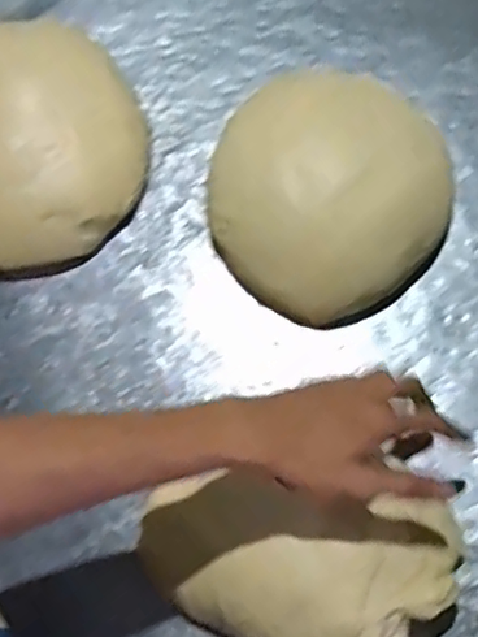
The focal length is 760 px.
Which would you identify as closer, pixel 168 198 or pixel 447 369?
pixel 447 369

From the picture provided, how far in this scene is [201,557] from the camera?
21.40 inches

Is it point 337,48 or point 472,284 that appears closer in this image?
point 472,284

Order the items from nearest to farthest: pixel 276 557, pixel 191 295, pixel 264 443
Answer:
pixel 264 443 < pixel 276 557 < pixel 191 295

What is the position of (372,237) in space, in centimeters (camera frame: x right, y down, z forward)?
(10.5, -6.3, 59.9)

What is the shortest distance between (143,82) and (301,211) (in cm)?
21.5

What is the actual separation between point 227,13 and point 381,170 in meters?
0.243

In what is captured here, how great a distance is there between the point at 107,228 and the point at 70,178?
4.9cm

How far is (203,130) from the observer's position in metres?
0.693

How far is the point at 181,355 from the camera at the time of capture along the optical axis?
635 mm

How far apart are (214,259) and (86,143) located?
137mm

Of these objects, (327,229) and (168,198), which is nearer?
(327,229)

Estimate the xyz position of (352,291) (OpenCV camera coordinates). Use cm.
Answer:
(9.1, -2.1, 60.7)

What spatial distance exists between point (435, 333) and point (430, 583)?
20.6cm

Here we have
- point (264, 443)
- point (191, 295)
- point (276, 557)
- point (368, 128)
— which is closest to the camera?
point (264, 443)

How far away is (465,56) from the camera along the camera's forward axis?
69.3 centimetres

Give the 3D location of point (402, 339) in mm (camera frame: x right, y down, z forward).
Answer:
(135, 18, 624)

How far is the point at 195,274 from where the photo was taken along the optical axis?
655mm

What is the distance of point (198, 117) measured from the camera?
69.8 centimetres

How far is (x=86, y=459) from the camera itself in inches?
16.40

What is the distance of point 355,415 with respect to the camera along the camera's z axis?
485mm

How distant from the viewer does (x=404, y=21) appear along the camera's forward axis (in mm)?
710

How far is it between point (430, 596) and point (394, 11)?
0.514 metres
